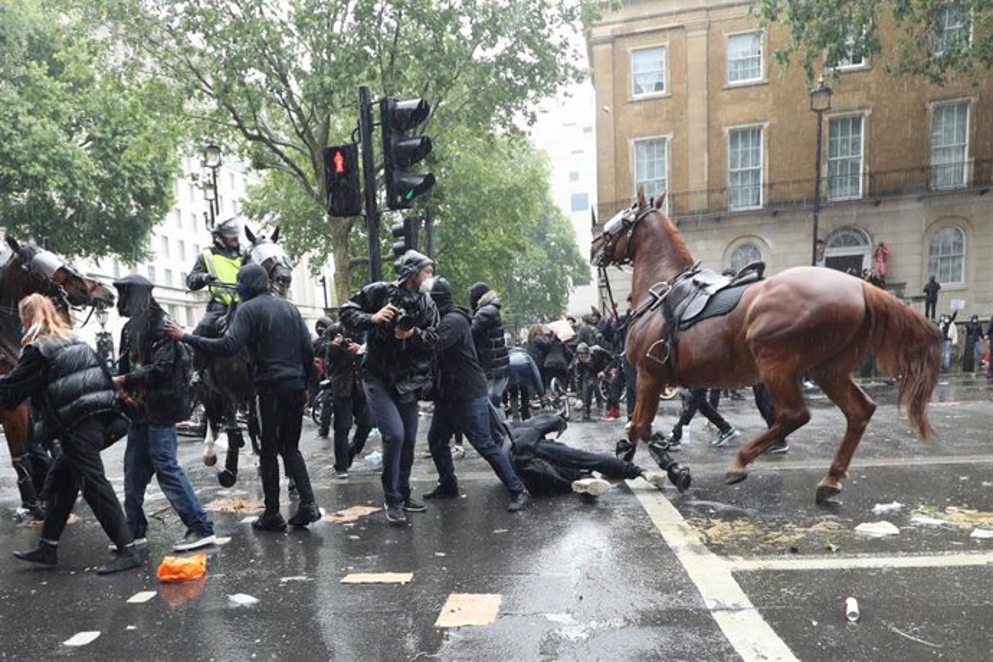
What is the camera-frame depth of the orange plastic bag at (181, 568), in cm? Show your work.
Edges: (156, 571), (207, 567)
Real span across the line of sight ≈ 32.1 cm
Span in the image = √((207 - 156)² + (571 - 567)²) = 51 px
Focal length ≈ 650 px
Depth = focal length · real span / span in the image = 650 · 32.1 / 51 = 409.1 cm
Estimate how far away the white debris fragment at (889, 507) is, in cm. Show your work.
Edges: (871, 510), (904, 505)
Real span across the line of sight ≈ 24.7 cm
Span in the image = √((904 - 871)² + (510 - 505)²) = 33 px
Depth = focal length · real span / span in the image = 650 · 24.7 / 33 = 486.5 cm
